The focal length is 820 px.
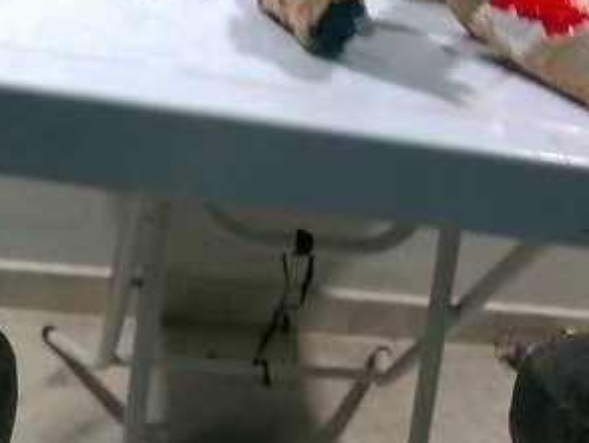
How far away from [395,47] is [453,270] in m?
0.528

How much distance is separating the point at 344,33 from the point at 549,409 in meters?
0.352

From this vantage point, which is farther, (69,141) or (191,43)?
(191,43)

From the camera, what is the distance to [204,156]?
343 mm

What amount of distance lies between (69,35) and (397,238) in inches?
24.94

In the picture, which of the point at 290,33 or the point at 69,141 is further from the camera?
the point at 290,33

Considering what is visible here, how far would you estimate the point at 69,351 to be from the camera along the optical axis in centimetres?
126.6

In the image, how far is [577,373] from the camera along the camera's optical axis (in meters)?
0.093

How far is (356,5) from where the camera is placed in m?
0.420

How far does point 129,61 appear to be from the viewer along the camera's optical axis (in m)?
0.364

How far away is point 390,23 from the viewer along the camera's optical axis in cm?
49.3

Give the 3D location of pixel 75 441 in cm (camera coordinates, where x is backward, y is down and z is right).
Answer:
(-112.7, 31.9, -31.7)

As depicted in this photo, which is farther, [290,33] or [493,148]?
[290,33]

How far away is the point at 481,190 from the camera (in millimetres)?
377

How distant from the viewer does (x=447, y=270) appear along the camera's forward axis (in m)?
0.949

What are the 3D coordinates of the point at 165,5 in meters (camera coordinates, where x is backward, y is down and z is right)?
(-0.438, -0.114, -0.069)

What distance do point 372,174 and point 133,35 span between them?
0.440 ft

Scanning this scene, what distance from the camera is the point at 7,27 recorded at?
1.204 feet

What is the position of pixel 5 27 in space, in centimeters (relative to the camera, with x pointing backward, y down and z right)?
(-36.6, -8.8, -13.2)

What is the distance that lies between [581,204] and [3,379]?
0.343 m

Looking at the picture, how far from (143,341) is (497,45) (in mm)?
539
